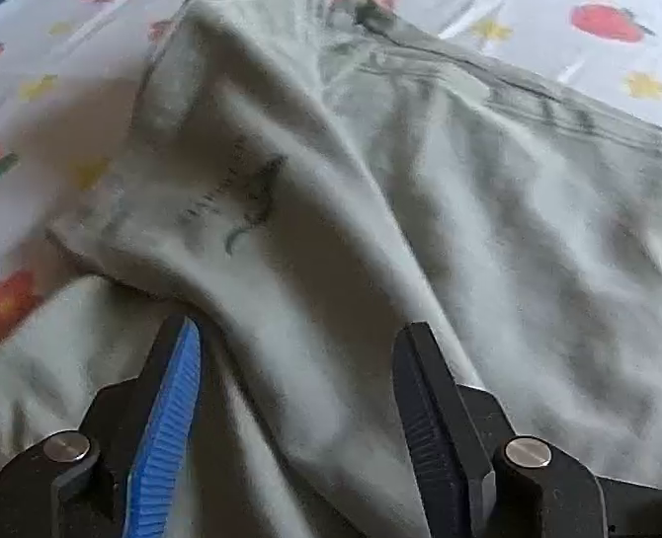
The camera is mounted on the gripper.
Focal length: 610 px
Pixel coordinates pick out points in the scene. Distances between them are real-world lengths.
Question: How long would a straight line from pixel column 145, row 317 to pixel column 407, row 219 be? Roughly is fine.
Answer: 4 in

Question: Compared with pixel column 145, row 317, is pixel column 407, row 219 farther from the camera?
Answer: Yep

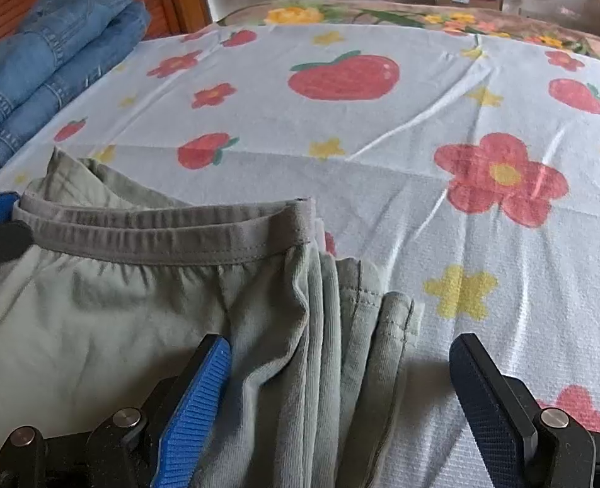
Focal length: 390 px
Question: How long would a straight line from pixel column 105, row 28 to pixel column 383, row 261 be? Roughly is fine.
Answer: 16 in

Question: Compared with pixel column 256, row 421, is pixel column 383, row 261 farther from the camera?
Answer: Yep

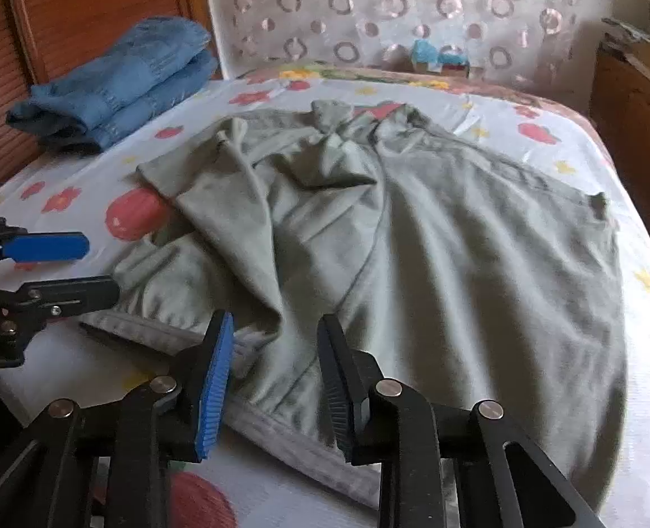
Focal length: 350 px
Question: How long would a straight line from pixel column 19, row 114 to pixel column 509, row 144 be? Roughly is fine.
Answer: 21 in

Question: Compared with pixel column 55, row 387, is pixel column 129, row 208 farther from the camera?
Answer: Yep

